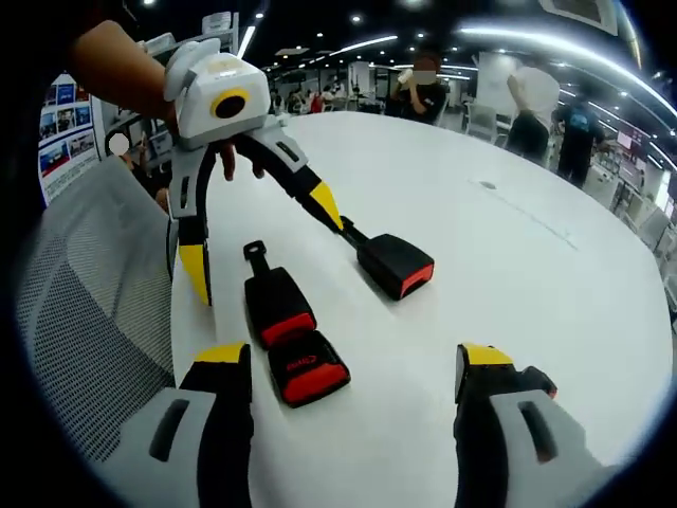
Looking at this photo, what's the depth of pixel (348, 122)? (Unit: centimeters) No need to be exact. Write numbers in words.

One hundred thirteen centimetres.

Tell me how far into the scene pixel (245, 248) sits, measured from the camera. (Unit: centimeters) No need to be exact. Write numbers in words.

Twenty-seven centimetres.

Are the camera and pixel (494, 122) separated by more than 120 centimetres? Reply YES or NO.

YES.

